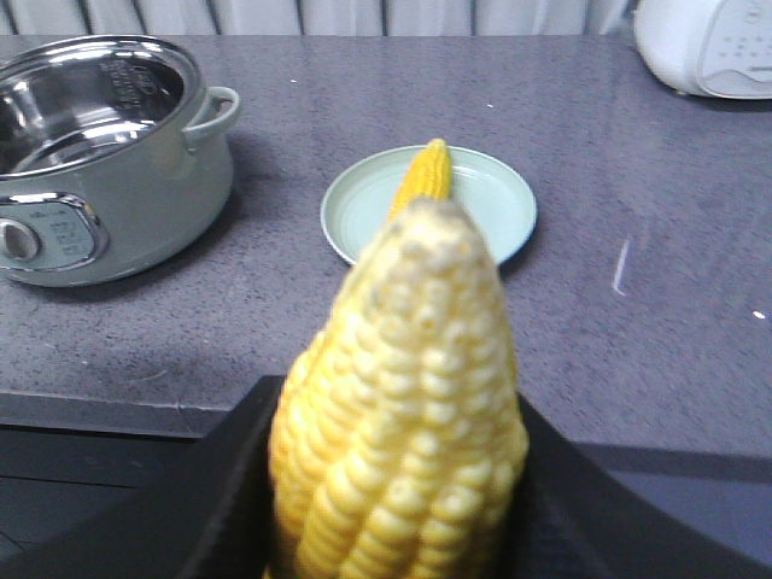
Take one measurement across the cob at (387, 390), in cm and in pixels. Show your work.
Actual span ≈ 3.6 cm
Edge pixels: (284, 387), (516, 394)
Apparent span = √((516 - 284)² + (394 - 387)²) = 232 px
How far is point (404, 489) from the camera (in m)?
0.08
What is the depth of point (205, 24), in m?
0.93
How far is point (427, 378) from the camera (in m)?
0.07
